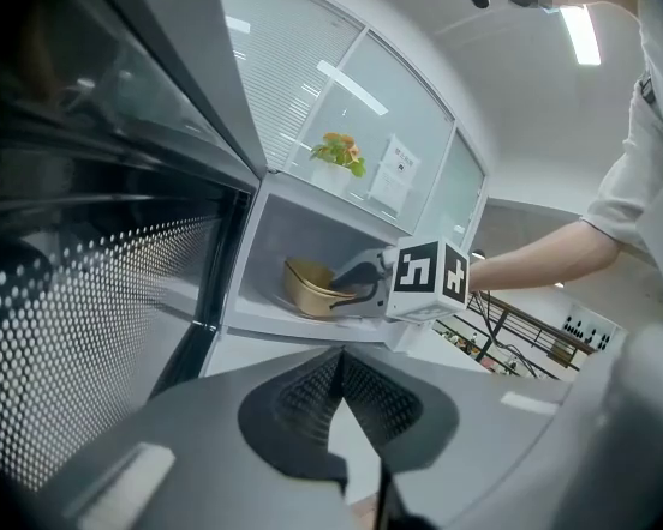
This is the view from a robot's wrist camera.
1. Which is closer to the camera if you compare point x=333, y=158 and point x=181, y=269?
point x=181, y=269
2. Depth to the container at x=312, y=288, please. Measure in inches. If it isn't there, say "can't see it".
11.8 in
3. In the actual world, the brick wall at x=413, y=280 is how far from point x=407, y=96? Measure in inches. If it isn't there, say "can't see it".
can't see it
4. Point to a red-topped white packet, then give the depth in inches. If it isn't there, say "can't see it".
can't see it
